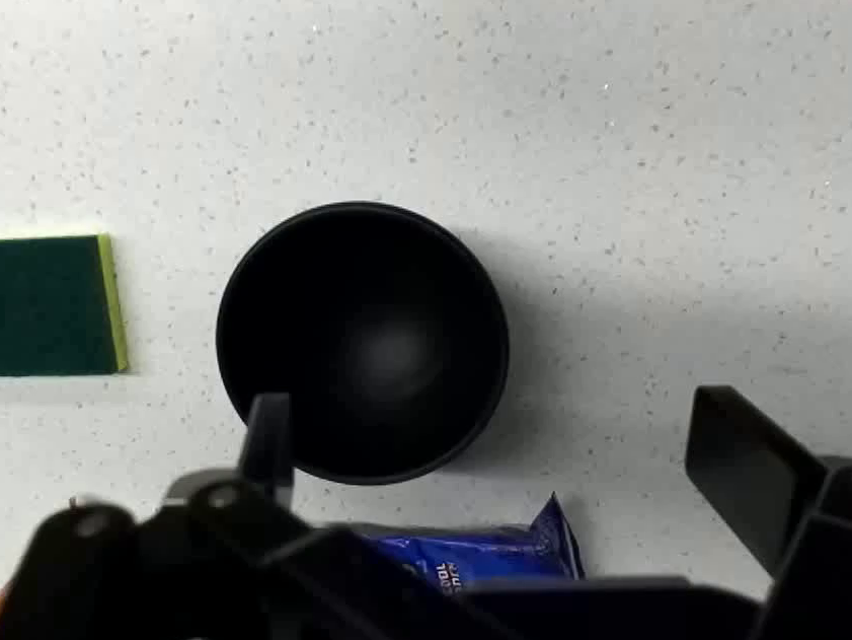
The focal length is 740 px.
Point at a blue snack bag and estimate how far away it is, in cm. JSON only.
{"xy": [476, 556], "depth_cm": 35.6}
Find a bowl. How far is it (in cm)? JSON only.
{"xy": [367, 335], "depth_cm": 36.5}
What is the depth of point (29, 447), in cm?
41.3
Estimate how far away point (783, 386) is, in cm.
34.7
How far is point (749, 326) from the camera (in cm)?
34.1
